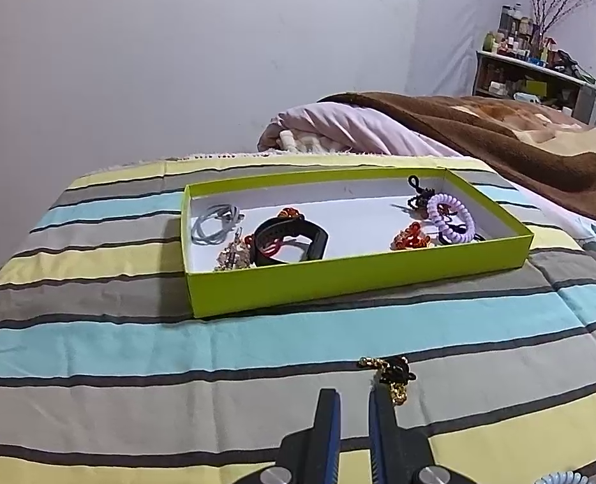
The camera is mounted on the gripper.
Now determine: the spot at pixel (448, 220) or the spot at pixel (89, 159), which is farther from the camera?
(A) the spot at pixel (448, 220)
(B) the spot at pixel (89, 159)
(B)
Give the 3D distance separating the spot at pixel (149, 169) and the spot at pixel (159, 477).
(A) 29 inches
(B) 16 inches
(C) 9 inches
(B)
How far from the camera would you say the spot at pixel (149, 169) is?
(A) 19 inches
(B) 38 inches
(A)
